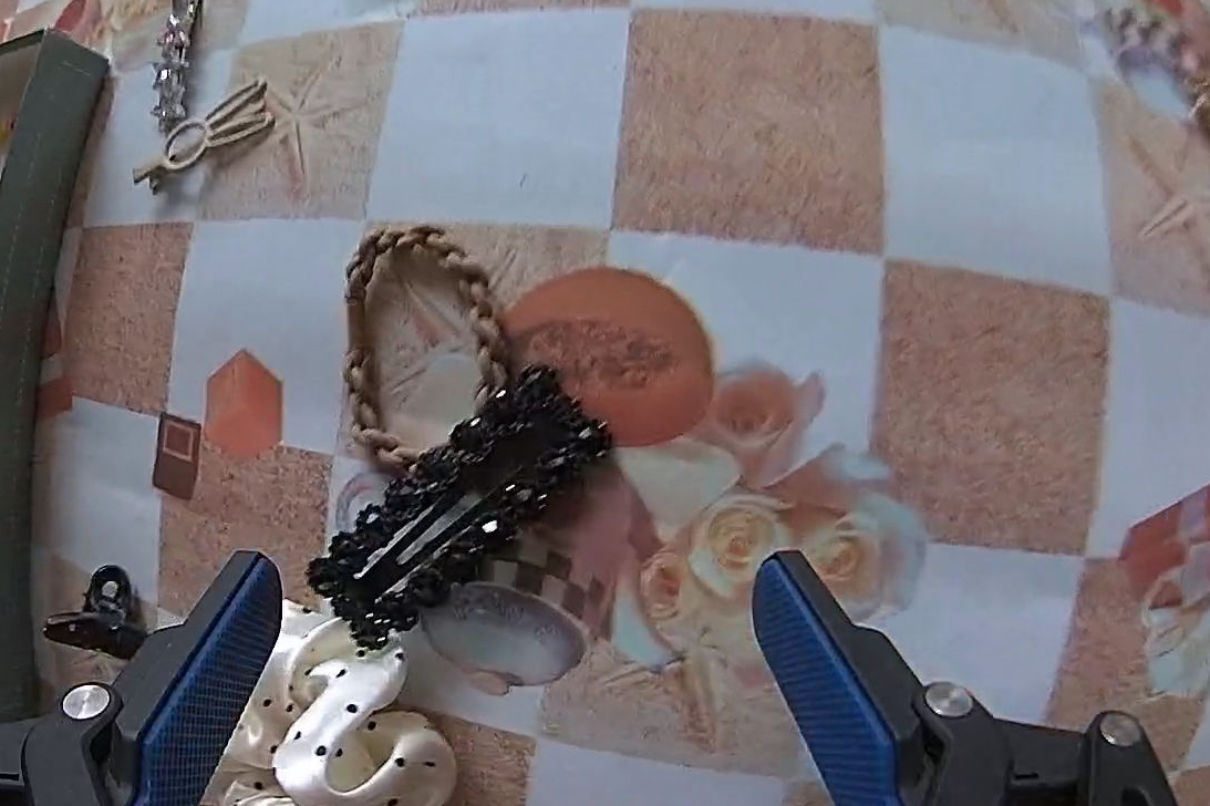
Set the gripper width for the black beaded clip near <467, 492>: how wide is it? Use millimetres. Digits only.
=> 28
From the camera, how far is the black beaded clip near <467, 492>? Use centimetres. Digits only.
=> 15.5
